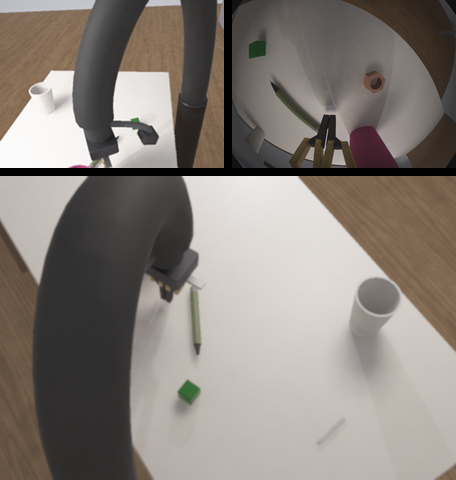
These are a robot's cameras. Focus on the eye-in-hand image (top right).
Input: Work out how far the cube at (x=259, y=50) is from the camera's viewpoint.
Output: about 2.7 in
Input: Work out how far the marker at (x=294, y=108) is from the camera's viewpoint.
Output: about 4.4 in
Input: Work out how far the cup at (x=370, y=149) is from the camera's viewpoint.
Output: about 3.6 in
Input: Work out how far pixel (x=288, y=69) is from the camera's viewpoint.
Output: about 3.9 in
Input: Work out how far the nut at (x=377, y=85) is from the camera's viewpoint.
Output: about 4.3 in
Input: Work out how far pixel (x=421, y=44) is from the camera's viewpoint.
Output: about 36.7 in
Input: Let me know the depth of pixel (x=345, y=63).
Output: about 4.0 in
